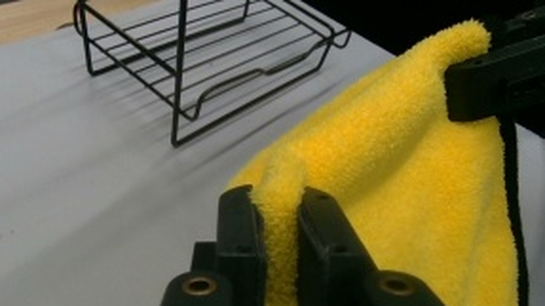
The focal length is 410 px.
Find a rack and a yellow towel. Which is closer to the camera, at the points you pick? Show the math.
Rack: pixel (242, 40), depth ~ 43.0 cm
Yellow towel: pixel (414, 170), depth ~ 13.4 cm
Compare the depths: 13.4 < 43.0
Answer: yellow towel
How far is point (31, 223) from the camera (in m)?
0.249
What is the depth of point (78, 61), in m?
0.356
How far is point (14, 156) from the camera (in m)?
0.278
